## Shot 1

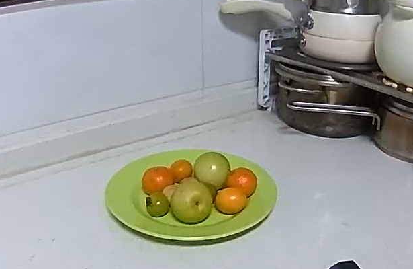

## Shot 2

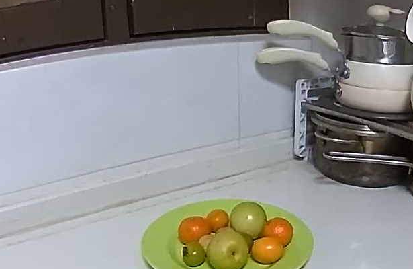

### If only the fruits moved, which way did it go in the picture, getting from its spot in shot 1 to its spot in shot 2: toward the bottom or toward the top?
toward the bottom

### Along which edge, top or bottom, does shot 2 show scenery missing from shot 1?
top

